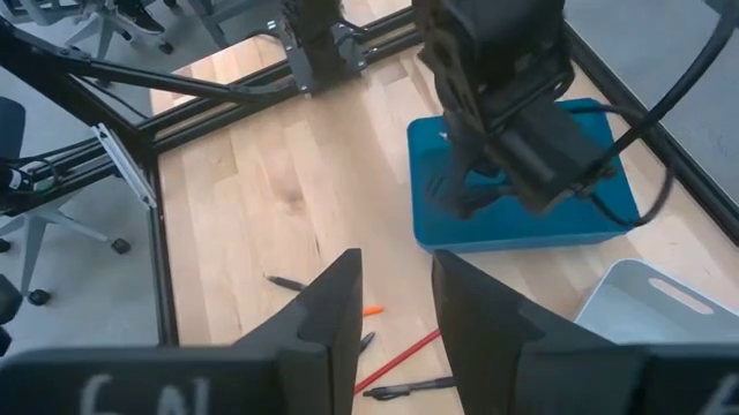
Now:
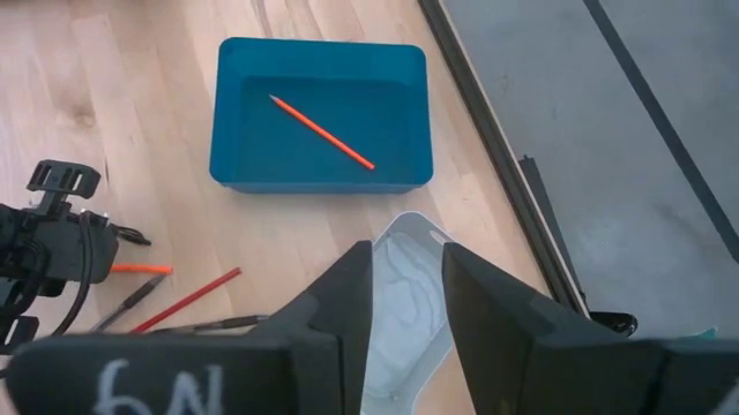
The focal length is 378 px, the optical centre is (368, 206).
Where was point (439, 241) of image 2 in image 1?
[661, 289]
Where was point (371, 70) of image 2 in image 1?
hidden
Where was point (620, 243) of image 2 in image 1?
out of view
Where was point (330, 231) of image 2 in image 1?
[527, 287]
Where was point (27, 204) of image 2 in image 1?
[261, 277]
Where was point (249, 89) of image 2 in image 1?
[427, 161]
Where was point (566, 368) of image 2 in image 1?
on the gripper
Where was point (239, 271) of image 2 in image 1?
hidden
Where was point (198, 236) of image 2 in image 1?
[400, 298]
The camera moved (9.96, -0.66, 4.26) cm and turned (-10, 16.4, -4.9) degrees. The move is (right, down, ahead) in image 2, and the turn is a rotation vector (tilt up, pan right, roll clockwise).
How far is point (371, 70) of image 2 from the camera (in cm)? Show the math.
Match in image 1: hidden, so can't triangulate
Estimated depth: about 52.9 cm
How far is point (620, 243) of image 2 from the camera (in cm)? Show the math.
Match in image 1: out of view, so can't triangulate
Estimated depth: about 146.6 cm
